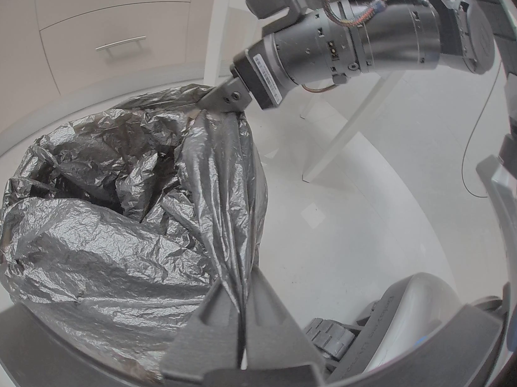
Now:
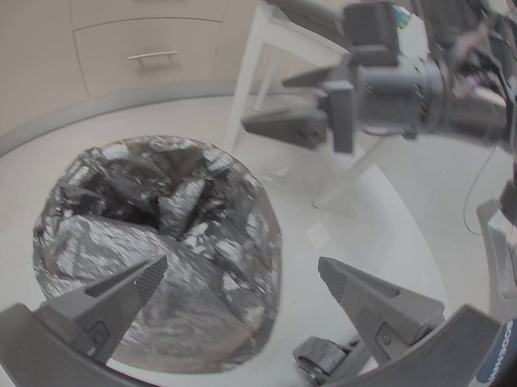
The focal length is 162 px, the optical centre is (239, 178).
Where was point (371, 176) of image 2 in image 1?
[358, 147]
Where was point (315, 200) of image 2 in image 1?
[305, 174]
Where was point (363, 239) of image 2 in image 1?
[359, 211]
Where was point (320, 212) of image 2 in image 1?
[311, 186]
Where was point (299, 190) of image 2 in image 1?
[287, 165]
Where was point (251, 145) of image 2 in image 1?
hidden
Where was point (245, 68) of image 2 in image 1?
[211, 37]
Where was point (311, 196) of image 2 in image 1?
[300, 171]
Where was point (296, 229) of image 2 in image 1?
[287, 206]
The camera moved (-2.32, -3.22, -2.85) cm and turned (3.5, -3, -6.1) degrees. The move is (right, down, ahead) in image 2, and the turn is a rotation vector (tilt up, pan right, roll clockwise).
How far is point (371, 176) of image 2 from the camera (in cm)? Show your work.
In image 1: (358, 147)
Lens distortion: too large to triangulate
Depth ≈ 71.6 cm
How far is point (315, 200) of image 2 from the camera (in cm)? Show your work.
In image 1: (305, 174)
Lens distortion: too large to triangulate
Depth ≈ 49.7 cm
